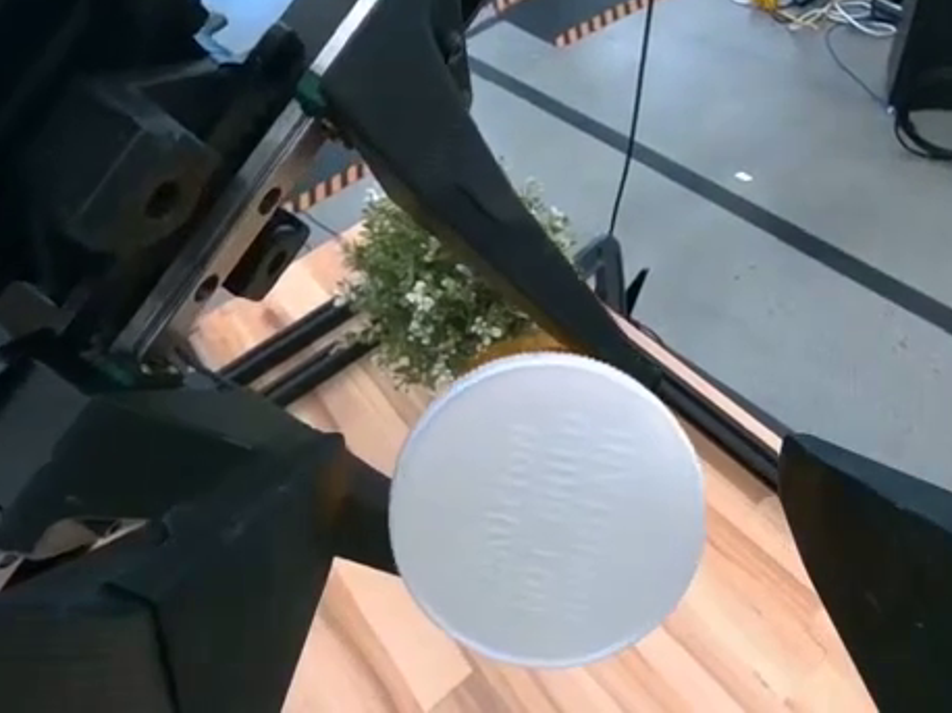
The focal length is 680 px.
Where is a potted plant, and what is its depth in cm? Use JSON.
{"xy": [439, 319], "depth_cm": 46.5}
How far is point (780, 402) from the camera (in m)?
1.515
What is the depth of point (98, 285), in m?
0.111
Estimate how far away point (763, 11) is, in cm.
261.7
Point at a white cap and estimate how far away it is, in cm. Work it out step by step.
Location: (545, 487)
Endpoints: (391, 510), (703, 510)
Size in pixels = 703 − 391 = 312 px
Real size ≈ 4.5 cm
Distance = focal length × real size / size in pixels = 680 × 4.5 / 312 = 9.8 cm
